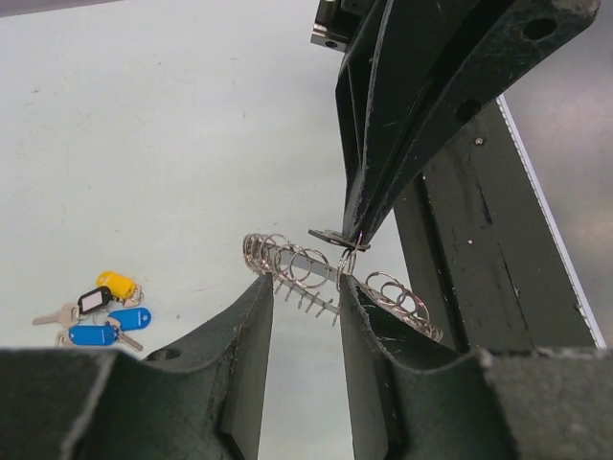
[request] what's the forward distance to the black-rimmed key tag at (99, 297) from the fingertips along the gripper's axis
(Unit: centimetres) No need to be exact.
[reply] about 12 centimetres
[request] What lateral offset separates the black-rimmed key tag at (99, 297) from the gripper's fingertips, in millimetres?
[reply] 223 millimetres left
